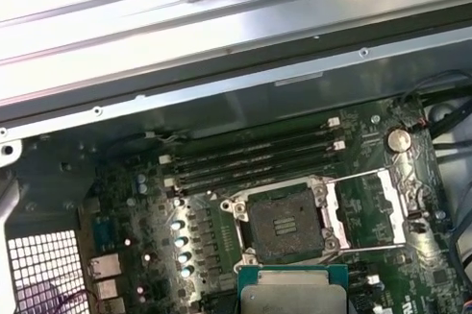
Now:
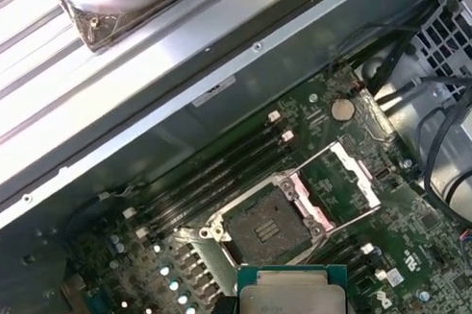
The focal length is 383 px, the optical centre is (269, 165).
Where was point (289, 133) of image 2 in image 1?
[342, 144]
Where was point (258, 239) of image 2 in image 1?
[273, 231]
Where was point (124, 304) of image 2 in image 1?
[127, 242]
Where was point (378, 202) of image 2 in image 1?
[403, 240]
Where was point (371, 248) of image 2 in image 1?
[377, 280]
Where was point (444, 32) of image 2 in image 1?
out of view
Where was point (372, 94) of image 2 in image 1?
[431, 137]
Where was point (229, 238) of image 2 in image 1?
[246, 219]
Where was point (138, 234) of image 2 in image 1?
[166, 183]
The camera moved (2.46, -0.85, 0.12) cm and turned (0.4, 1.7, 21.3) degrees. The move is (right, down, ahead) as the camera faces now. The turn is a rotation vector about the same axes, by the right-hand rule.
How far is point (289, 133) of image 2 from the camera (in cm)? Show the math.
Match in image 1: (342, 144)
Lens distortion: small
Corrected for the turn = (342, 144) rotated by (-0.4, -1.7, -21.3) degrees = (318, 124)
Parallax in x = 318 - 289 = 29 px
Pixels from centre = 318 - 269 = 49 px
Depth = (focal length * move right - pixels from centre * move ahead) / parallax = (383 * 2.46 - 49 * 0.12) / 29 = (942.18 - 5.88) / 29 = 936.3 / 29 = 32.3 cm
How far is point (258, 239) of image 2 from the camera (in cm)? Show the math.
Match in image 1: (273, 231)
Lens distortion: small
Corrected for the turn = (273, 231) rotated by (-0.4, -1.7, -21.3) degrees = (286, 230)
Parallax in x = 286 - 258 = 28 px
Pixels from centre = 286 - 269 = 17 px
Depth = (focal length * move right - pixels from centre * move ahead) / parallax = (383 * 2.46 - 17 * 0.12) / 28 = (942.18 - 2.04) / 28 = 940.14 / 28 = 33.6 cm
